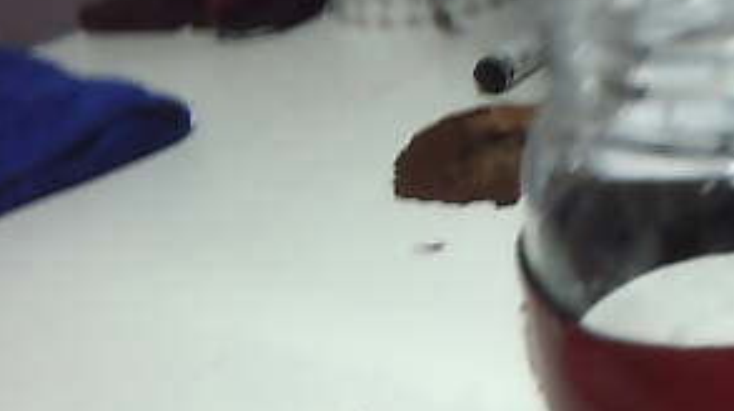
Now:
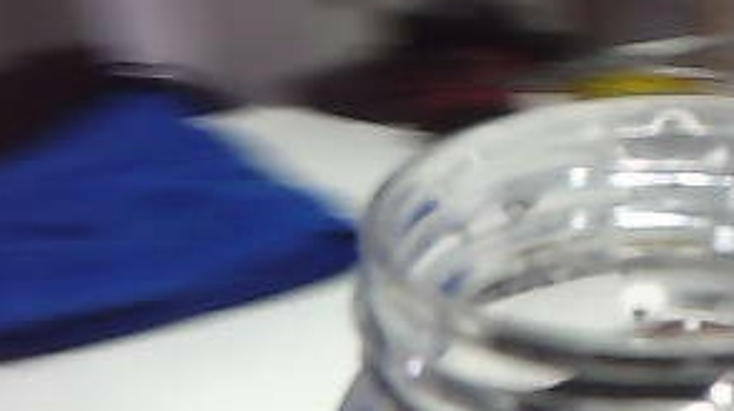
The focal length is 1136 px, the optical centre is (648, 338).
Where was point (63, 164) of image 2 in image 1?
out of view
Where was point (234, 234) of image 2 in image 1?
[54, 121]
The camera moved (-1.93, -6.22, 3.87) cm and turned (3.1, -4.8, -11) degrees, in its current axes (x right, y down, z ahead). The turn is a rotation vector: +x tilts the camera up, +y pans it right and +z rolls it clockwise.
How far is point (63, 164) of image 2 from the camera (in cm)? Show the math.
Same point in image 1: out of view, so can't triangulate
Depth ≈ 54.2 cm
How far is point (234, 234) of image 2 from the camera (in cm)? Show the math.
Same point in image 1: (54, 121)
Lens distortion: small
Corrected for the turn = (54, 121) rotated by (-3.1, 4.8, 11) degrees = (219, 96)
Shift in y = 96 - 234 = -138 px
Pixels from centre = 96 - 338 = -242 px
Depth = (focal length × move down - pixels from centre × move ahead) / shift = (1136 × (-6.22) - (-242) × 3.87) / (-138) = (-7065.92 - (-936.54)) / (-138) = -6129.38 / (-138) = 44.4 cm
